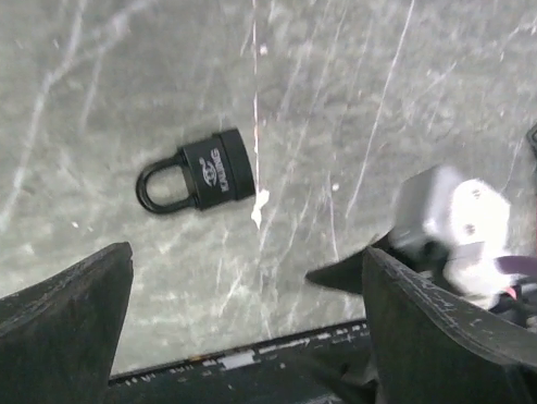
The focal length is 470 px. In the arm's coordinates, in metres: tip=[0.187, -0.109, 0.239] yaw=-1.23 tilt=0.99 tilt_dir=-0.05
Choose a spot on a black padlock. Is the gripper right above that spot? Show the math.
Black padlock: pixel (213, 161)
Where the gripper would land: (100, 220)
Error right in the image ≈ 0.076 m
Error up in the image ≈ 0.046 m
Image right, in the arm's axes = (cos(yaw), sin(yaw)) = (cos(-1.23), sin(-1.23)) = (0.334, -0.942)
Image up, in the arm's axes = (-sin(yaw), cos(yaw)) = (0.942, 0.334)
Move = error right × image right + error up × image up = 0.076 × (0.334, -0.942) + 0.046 × (0.942, 0.334) = (0.069, -0.056) m
Target = tip + move = (0.187, -0.109) + (0.069, -0.056) = (0.256, -0.165) m
Length of the move = √(0.069² + (-0.056)²) = 0.089 m
Lined up (within 0.02 m)? 0.089 ≥ 0.02, so no
